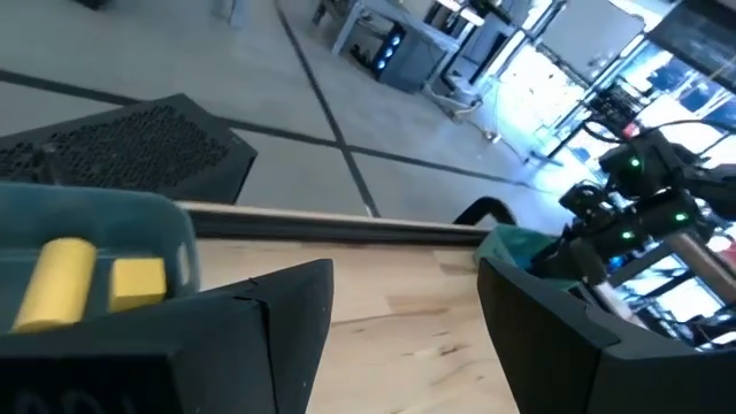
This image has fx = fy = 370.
The camera sees the point at x=629, y=154 at a depth of forty-five centimetres.
The camera sees the point at x=427, y=84 at a depth of three hundred ninety-three centimetres.
The camera sees the point at x=675, y=320 at a depth of two hundred fifty-seven centimetres.
The camera sees the point at x=714, y=273 at a depth of one hundred forty-nine centimetres.
The camera sees the point at x=657, y=115 at a depth of three hundred eighty-eight centimetres.
The camera sees the point at x=557, y=170 at a depth of four hundred sixty-three centimetres.
Relative to the camera, the point at x=89, y=30 sits at a depth of one hundred eighty-four centimetres.
